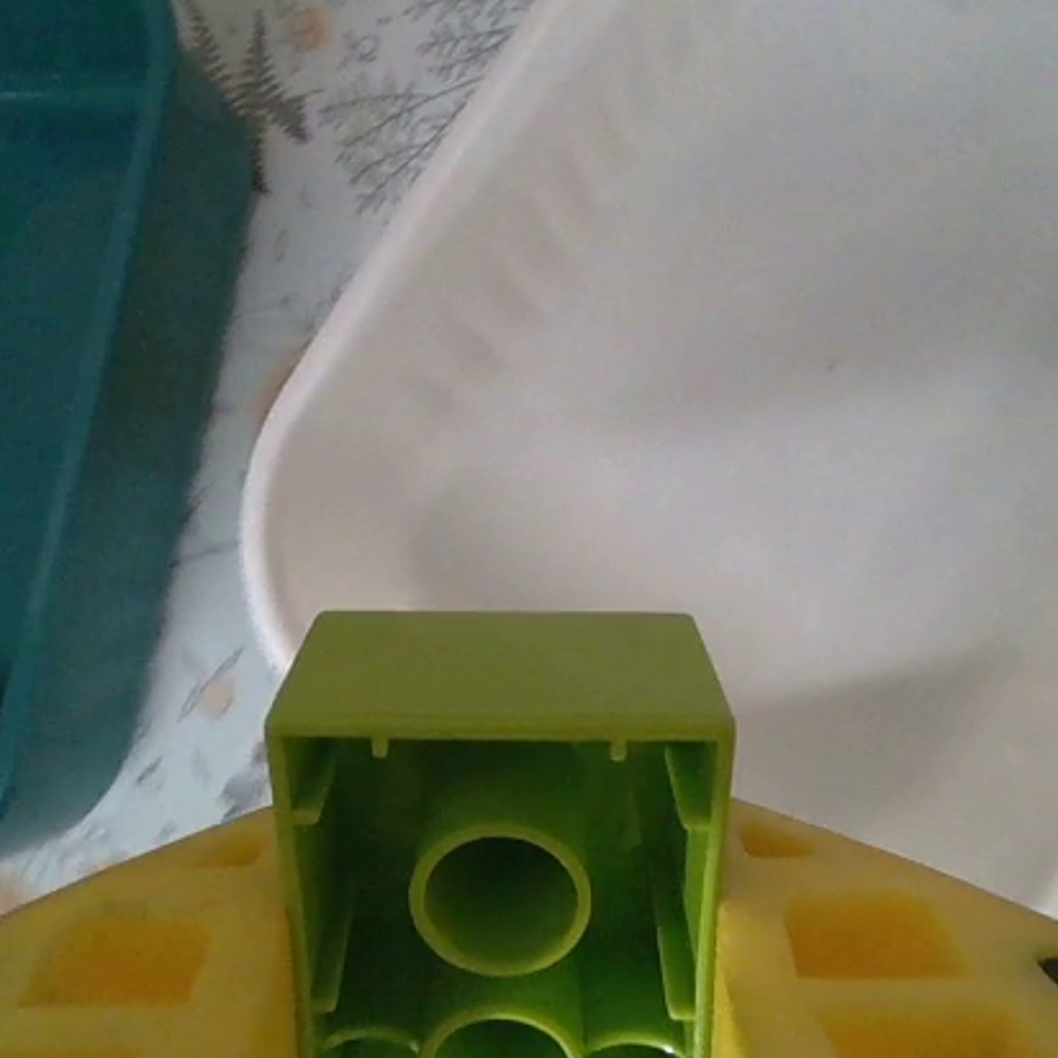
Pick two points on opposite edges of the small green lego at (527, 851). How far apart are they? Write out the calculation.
Actual size ≈ 3.0 cm
Opposite edges: (283, 851), (720, 851)
Apparent size = 720 − 283 = 437 px
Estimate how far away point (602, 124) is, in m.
0.239
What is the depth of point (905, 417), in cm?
23.0
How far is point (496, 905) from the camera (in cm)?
8.0
